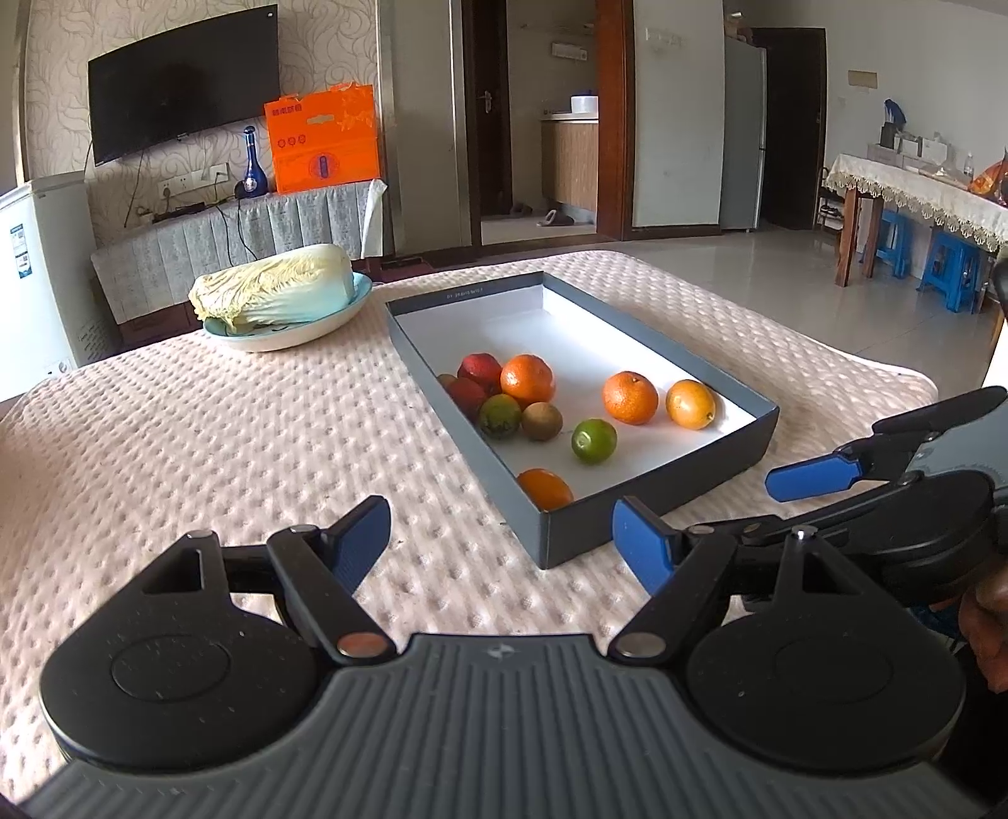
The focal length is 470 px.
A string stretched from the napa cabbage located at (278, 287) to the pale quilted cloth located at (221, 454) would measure 22 centimeters.
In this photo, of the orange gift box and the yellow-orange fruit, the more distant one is the orange gift box.
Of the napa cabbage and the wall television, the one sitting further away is the wall television.
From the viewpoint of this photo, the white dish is 45 centimeters away.
